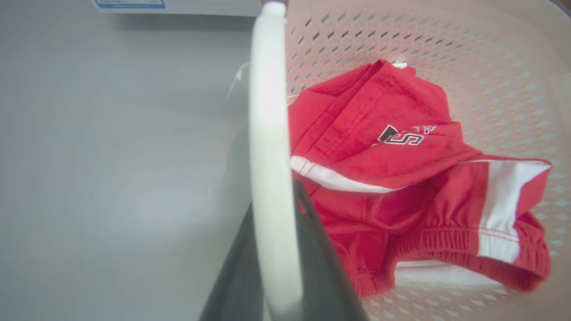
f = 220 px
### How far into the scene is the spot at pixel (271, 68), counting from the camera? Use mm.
Looks like 64 mm.

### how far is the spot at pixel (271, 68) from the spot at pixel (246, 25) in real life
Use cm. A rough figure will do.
Straight line: 22 cm.

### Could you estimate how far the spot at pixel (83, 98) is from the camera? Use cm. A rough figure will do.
I'd say 19 cm.

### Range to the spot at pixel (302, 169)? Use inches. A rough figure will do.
It's about 7 in away.

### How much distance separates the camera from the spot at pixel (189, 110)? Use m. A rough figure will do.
Estimated at 0.21 m.

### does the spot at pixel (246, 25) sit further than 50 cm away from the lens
No.

